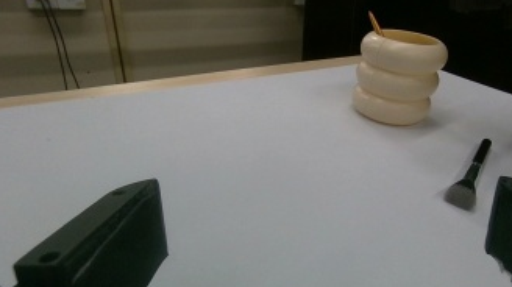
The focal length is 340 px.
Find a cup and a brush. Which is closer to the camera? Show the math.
Cup: at (405, 55), depth ≈ 37.2 cm
Brush: at (461, 194), depth ≈ 28.9 cm
Depths: 28.9 < 37.2
Answer: brush
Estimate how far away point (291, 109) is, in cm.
43.3
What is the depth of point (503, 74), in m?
0.945
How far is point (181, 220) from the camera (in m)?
0.247
